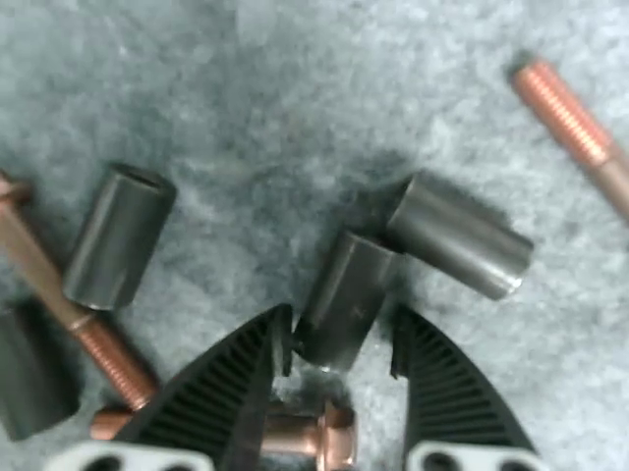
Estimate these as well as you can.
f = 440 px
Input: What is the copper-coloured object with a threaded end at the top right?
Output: A bolt
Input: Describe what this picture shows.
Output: Black gripper fingers reach towards a dark cylindrical sleeve on a mottled grey surface, with more dark sleeves and copper-coloured bolts scattered around.
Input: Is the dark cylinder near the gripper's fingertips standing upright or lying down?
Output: It is lying on its side.
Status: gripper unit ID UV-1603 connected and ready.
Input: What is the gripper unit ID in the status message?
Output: UV-1603
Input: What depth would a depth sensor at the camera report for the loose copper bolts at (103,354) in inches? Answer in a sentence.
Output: Looking through the camera, the loose copper bolts at (103,354) is about 4.6 in away.
